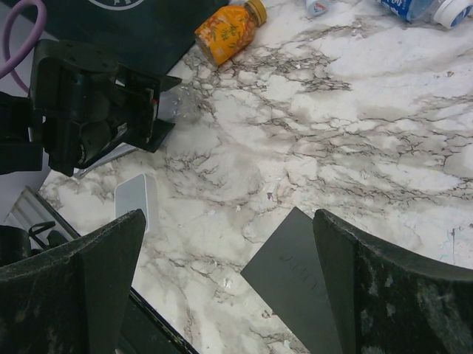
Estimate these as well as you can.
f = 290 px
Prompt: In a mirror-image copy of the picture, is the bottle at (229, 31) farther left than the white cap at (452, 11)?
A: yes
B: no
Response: B

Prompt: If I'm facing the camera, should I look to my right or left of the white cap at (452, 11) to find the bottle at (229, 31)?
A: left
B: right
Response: B

